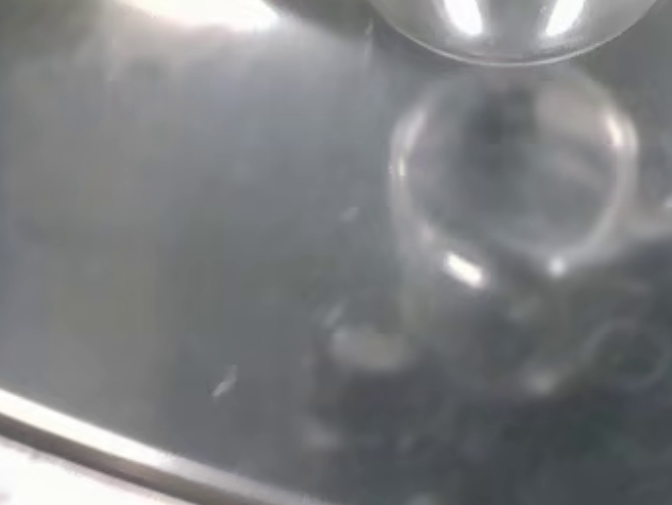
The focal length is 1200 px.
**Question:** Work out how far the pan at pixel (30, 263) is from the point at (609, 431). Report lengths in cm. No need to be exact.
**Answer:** 10 centimeters.

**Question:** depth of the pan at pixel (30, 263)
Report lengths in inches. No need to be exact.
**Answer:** 8 inches.

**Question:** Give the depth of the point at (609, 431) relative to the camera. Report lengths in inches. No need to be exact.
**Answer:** 7 inches.

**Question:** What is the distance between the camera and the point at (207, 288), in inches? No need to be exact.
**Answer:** 8 inches.

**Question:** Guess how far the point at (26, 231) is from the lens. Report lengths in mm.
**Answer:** 218 millimeters.

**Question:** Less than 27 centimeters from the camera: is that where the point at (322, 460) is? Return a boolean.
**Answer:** True

